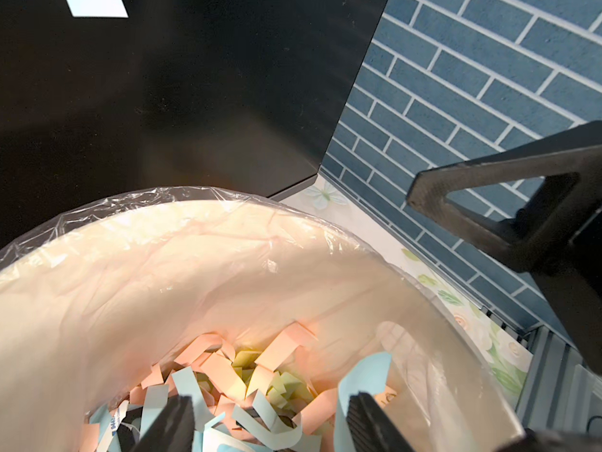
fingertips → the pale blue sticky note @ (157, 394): 23 cm
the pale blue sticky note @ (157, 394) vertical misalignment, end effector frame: down by 16 cm
